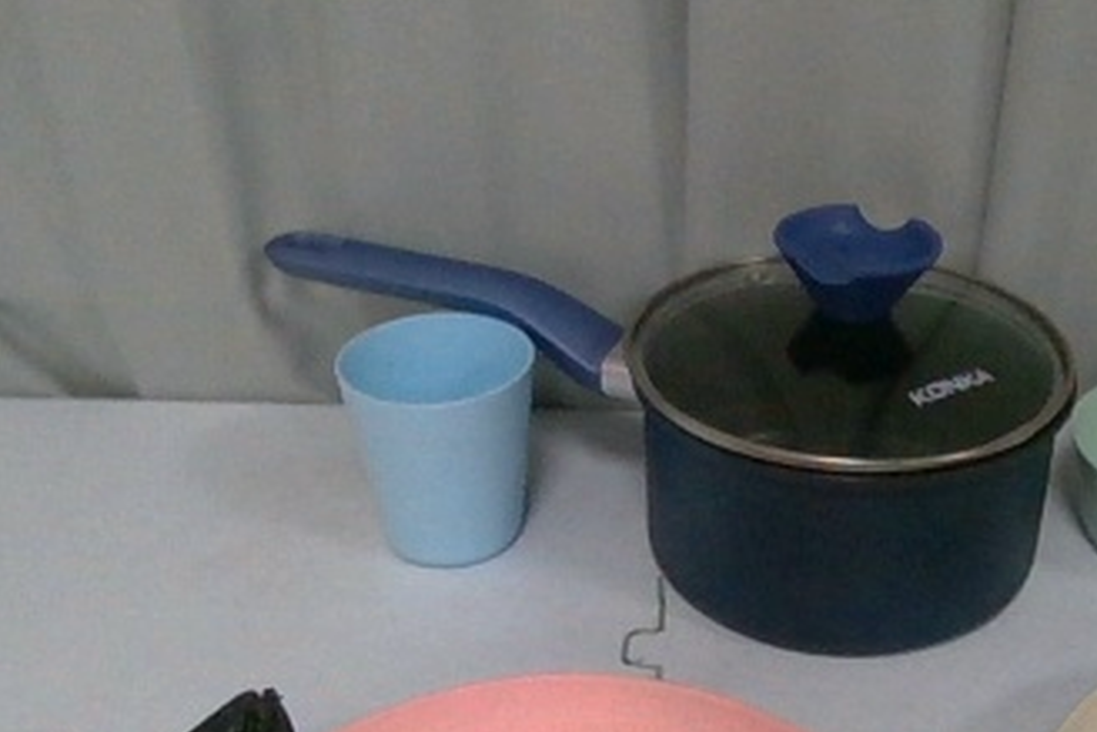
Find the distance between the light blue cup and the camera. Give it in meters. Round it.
0.51
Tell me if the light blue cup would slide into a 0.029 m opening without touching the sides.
no
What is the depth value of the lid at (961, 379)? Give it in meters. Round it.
0.49
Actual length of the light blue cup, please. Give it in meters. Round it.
0.10
